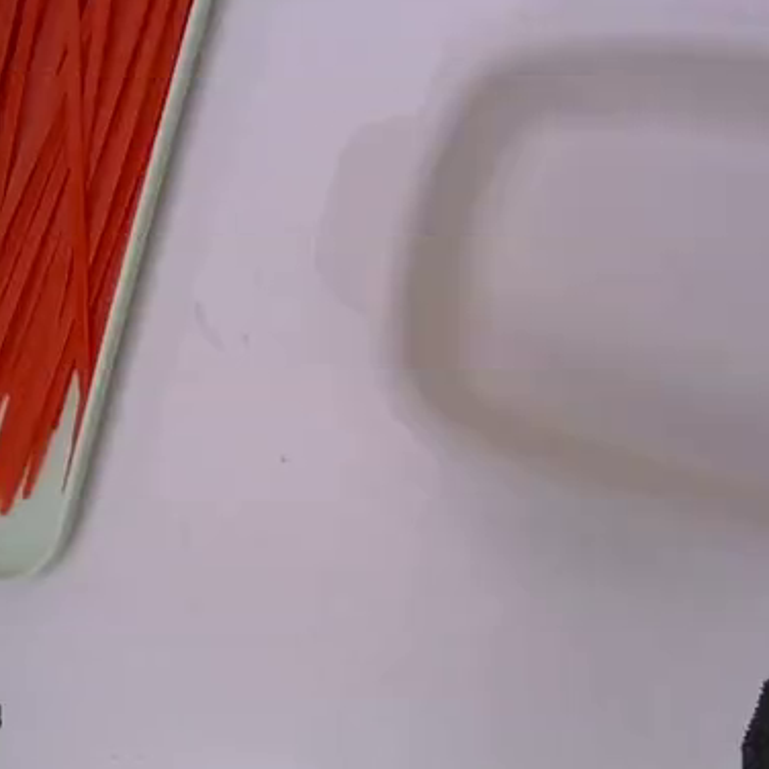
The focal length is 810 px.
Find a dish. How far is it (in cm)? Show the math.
Pixel: (694, 277)
Endpoints: (694, 494), (745, 56)
Size in the image = √((745 − 694)² + (494 − 56)²) = 441 px
Physical size ≈ 14.5 cm
Depth = focal length × physical size ÷ size in the image = 810 × 14.5 ÷ 441 = 26.6 cm
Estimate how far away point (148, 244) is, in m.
0.320
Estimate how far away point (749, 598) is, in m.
0.266
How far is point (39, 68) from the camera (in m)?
0.321
